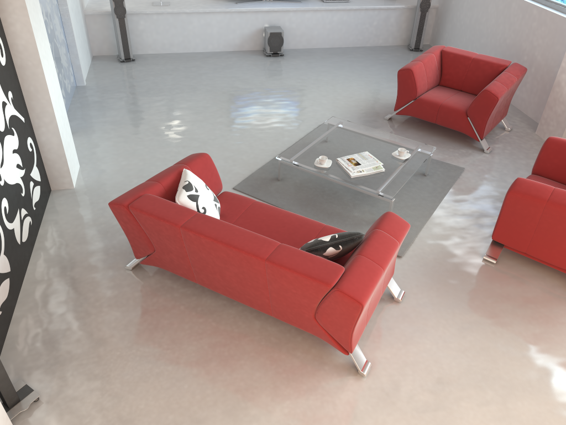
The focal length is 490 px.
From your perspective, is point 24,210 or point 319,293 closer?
point 319,293

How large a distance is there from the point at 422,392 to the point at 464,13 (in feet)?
20.5

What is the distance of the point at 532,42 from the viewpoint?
19.6 ft

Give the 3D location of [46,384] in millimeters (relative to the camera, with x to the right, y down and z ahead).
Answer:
(-1393, 1015, 2890)

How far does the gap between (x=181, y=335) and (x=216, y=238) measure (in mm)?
788

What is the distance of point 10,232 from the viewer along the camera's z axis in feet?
11.2

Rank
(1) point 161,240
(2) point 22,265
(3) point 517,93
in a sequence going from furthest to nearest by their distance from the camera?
(3) point 517,93, (2) point 22,265, (1) point 161,240

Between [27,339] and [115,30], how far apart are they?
5.23 metres

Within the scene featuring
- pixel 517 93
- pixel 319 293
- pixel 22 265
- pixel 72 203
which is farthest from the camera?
pixel 517 93

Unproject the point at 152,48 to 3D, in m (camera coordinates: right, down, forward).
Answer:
(-2.00, -2.52, 7.53)

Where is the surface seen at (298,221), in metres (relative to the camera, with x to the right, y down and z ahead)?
(0.12, 0.07, 3.59)

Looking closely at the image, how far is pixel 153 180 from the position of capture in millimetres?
3415

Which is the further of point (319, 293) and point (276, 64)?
point (276, 64)

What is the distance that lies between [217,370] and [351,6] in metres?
6.49

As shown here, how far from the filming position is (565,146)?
13.5 ft

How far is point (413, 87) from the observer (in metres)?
5.52

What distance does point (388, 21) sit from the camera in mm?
8036

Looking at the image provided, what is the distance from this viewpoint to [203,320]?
3324mm

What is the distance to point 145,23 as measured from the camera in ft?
23.9

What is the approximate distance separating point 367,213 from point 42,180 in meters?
2.86

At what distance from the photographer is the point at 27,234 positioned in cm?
376

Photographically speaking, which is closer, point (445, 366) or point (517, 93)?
point (445, 366)

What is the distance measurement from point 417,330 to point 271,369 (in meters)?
1.04
